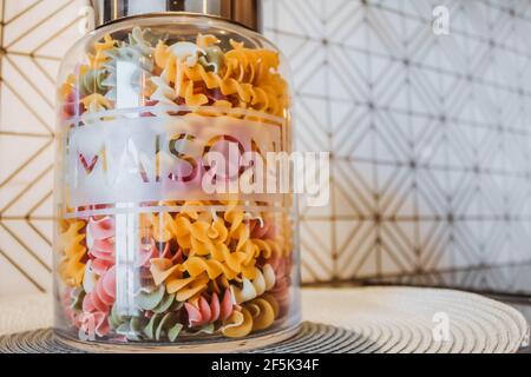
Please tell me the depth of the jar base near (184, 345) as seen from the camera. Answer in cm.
roughly 35.8 centimetres
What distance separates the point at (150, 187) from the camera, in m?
roughly 0.366 metres
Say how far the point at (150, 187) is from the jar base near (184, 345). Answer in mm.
roughly 73 millimetres
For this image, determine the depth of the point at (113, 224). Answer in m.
roughly 0.371 metres
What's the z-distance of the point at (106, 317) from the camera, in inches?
roughly 14.5 inches
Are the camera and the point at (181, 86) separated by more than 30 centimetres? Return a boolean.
true
